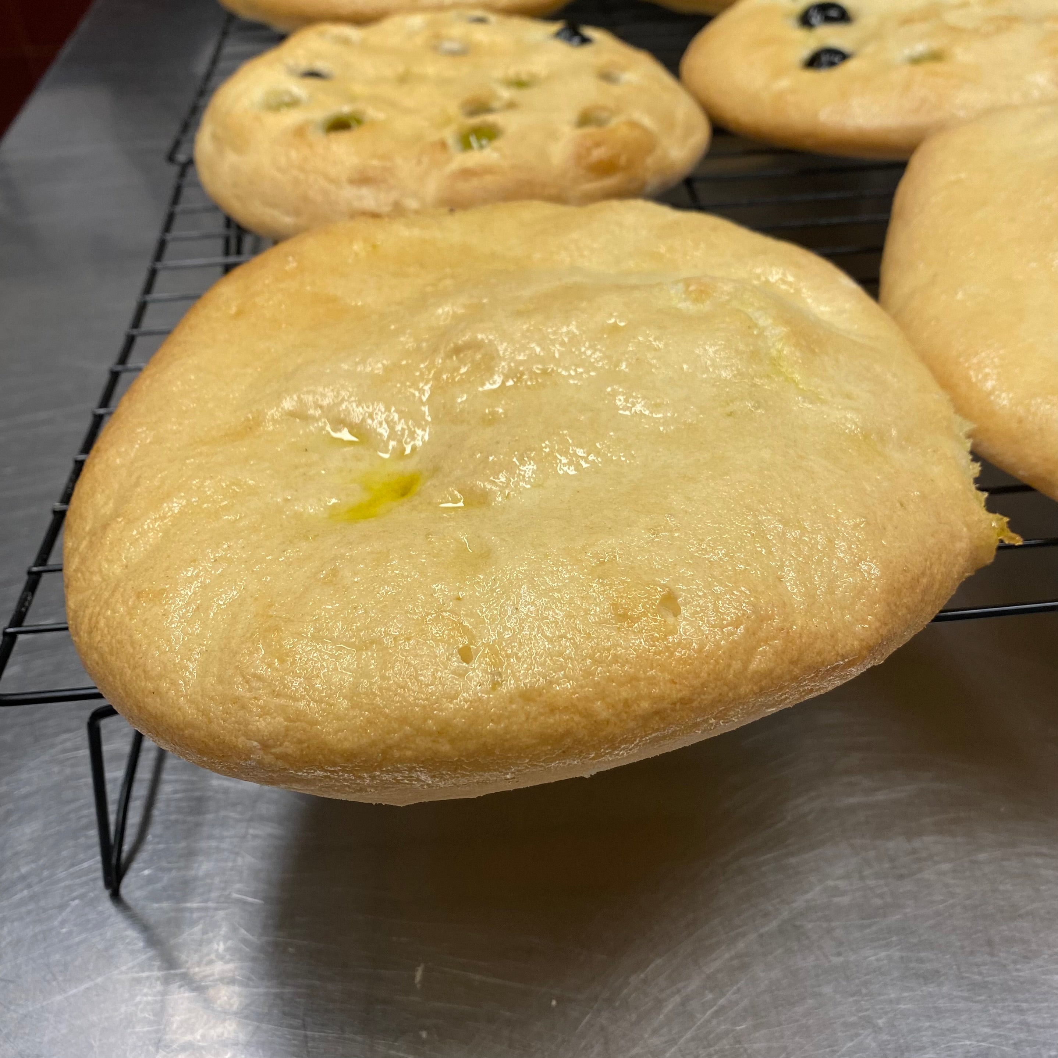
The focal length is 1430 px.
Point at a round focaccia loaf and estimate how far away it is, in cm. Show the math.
Pixel: (509, 500)
Edge pixels: (64, 570), (959, 437)
Apparent span = sqrt((959 - 64)^2 + (570 - 437)^2) = 905 px
Physical span: about 17.8 cm
Depth = focal length * physical span / apparent span = 1430 * 17.8 / 905 = 28.1 cm
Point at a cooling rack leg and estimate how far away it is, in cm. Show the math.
Pixel: (100, 799)
Edge pixels: (107, 706), (115, 894)
Apparent span = sqrt((115 - 107)^2 + (894 - 706)^2) = 188 px
Physical span: about 4.2 cm
Depth = focal length * physical span / apparent span = 1430 * 4.2 / 188 = 31.9 cm
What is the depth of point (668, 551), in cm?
26.6
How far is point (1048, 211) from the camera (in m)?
0.33
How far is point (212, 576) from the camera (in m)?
0.27
